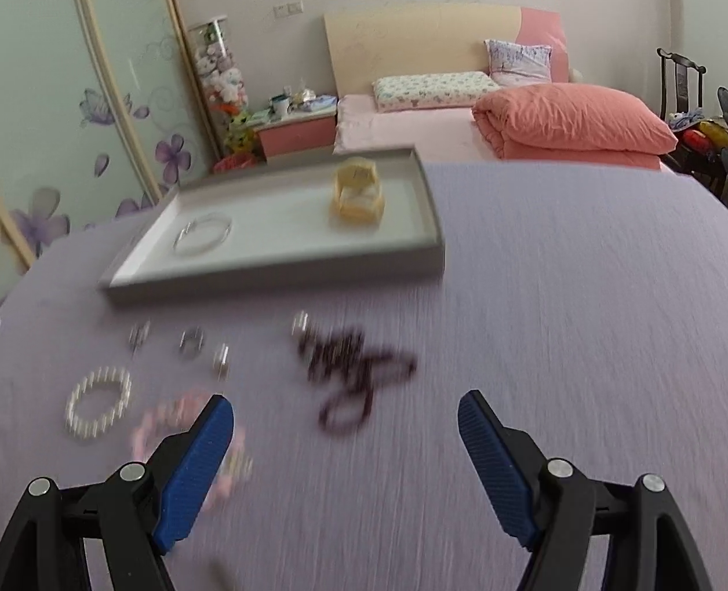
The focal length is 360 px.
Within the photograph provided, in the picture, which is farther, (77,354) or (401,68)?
(401,68)

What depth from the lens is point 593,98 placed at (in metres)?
0.897

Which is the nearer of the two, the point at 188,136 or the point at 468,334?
the point at 468,334

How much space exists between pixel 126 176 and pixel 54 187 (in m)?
0.440

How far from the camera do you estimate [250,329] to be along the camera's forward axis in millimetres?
260

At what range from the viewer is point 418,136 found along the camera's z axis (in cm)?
132.5

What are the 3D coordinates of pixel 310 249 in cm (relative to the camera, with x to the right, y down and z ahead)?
(-4.8, -4.2, 32.3)

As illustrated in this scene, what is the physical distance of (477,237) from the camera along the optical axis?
1.008ft

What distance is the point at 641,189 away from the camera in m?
0.350

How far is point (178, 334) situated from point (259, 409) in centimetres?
11.2

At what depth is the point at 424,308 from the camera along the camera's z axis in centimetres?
25.3

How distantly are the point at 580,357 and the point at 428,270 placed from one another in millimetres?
126

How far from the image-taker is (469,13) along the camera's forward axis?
153.7 cm

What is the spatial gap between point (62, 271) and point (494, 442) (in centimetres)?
58.9

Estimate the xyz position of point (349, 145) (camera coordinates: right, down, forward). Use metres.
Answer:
(-0.052, -0.602, 1.344)

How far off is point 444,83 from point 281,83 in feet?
3.287

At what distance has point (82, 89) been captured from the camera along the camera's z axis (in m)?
0.938

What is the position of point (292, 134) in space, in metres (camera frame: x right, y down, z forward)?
(-0.387, -0.903, 1.826)

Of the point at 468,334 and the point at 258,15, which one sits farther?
the point at 258,15

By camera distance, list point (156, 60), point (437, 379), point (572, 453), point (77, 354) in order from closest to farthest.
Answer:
point (572, 453) → point (437, 379) → point (77, 354) → point (156, 60)

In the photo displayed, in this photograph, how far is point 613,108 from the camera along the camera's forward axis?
0.863 m

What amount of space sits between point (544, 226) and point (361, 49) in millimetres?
1971

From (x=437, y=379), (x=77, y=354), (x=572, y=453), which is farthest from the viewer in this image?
(x=77, y=354)
